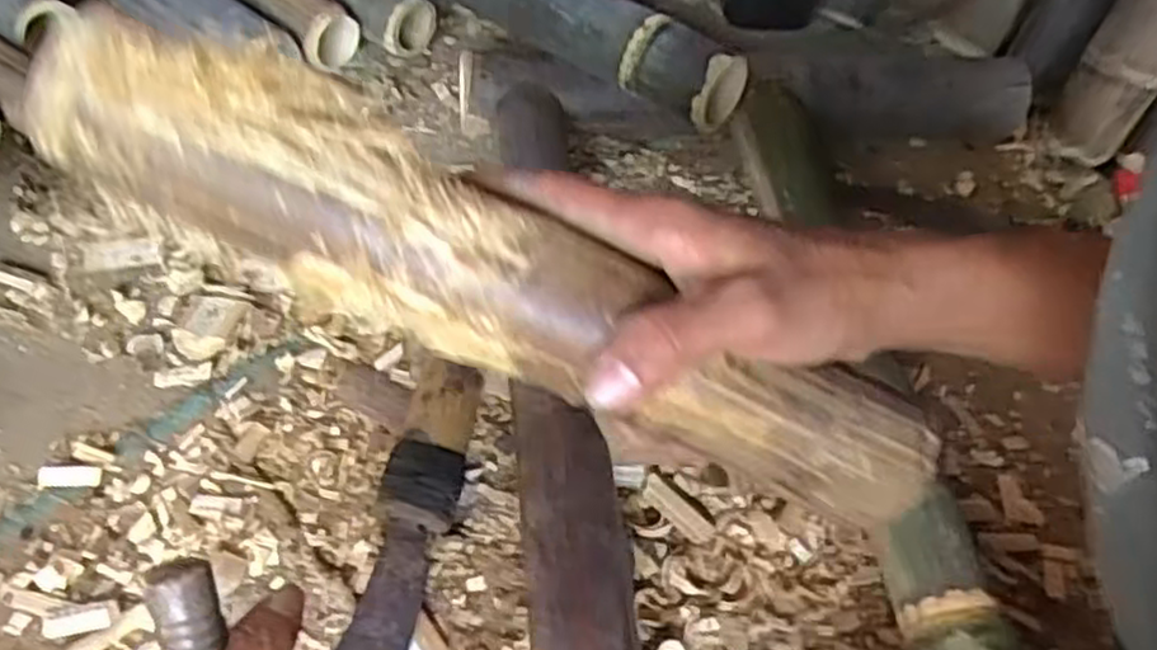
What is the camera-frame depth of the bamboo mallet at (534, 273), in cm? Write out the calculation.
Opposite edges: (43, 42), (918, 503)
Physical span across the view: about 36.8 cm
Span in pixels = sqrt((918 - 43)^2 + (503 - 42)^2) = 989 px
Focal length: about 900 px
Distance from the camera = focal length * physical span / span in pixels = 900 * 36.8 / 989 = 33.5 cm
